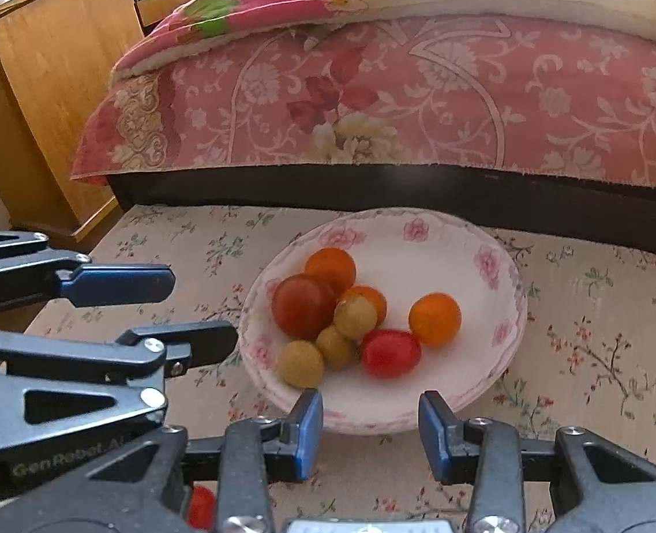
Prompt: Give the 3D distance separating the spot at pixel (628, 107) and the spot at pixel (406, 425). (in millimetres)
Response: Close to 253 millimetres.

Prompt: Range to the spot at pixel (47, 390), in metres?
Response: Roughly 0.091 metres.

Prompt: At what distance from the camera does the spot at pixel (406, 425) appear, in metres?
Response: Estimated at 0.199 metres.

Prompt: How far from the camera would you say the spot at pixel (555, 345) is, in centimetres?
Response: About 24.3 centimetres from the camera.

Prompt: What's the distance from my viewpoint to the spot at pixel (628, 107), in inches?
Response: Its depth is about 8.9 inches.

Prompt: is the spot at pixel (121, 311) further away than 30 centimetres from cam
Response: yep

